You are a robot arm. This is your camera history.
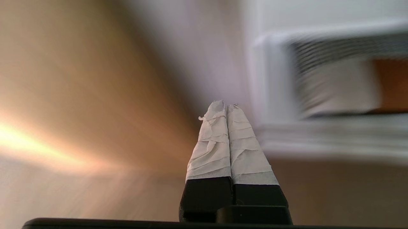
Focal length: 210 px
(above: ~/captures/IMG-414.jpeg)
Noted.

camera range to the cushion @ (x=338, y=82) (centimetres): 70.3
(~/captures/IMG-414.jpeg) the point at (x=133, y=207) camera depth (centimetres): 89.3
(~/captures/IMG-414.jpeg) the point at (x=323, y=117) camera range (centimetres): 77.7
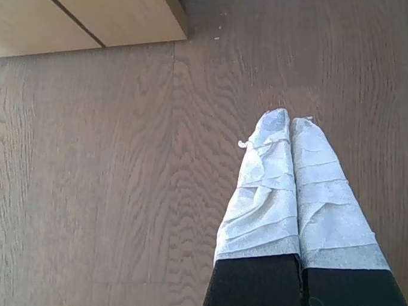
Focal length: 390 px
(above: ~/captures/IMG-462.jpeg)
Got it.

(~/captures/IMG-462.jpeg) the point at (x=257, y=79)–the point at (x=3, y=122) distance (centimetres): 47.2
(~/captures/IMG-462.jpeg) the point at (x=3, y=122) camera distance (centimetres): 75.9
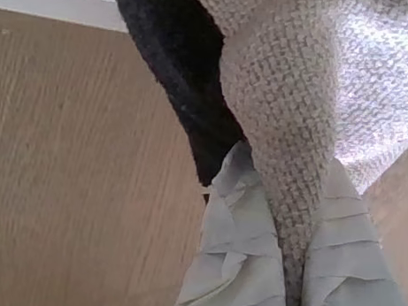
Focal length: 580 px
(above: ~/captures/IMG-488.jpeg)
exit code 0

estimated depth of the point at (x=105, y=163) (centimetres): 41.4
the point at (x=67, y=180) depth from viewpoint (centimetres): 39.4
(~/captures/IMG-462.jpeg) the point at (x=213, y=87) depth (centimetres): 69.0
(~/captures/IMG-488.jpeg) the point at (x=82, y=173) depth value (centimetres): 40.2
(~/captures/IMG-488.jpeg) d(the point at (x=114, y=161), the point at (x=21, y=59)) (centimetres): 10.8
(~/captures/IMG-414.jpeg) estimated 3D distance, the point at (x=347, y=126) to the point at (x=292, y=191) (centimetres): 31.0
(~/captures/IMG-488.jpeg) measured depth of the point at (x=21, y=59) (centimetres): 33.8
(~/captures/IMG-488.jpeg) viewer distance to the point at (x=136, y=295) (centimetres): 49.1
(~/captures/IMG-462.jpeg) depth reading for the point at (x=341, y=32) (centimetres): 66.4
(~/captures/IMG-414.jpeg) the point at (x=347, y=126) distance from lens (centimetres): 75.4
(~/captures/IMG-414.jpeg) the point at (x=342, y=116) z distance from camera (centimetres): 71.9
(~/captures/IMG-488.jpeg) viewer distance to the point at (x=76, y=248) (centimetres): 42.0
